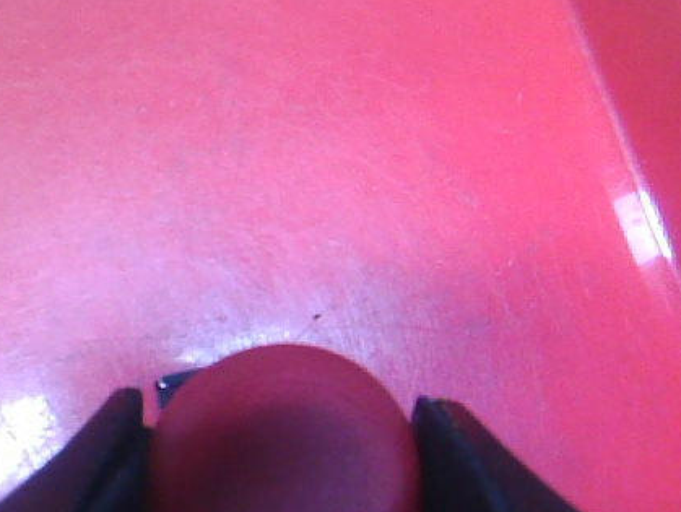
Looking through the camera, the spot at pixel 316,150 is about 0.19 meters away.
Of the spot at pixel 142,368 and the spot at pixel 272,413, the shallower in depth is the spot at pixel 272,413.
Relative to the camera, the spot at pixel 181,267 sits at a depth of 0.18 meters.
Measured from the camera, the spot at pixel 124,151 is 0.18 meters away.
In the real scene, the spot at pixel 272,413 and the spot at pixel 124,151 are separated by 0.10 meters, point to point.
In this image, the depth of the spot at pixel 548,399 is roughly 0.19 meters.
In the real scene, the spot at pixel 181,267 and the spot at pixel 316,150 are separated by 0.04 meters, point to point.
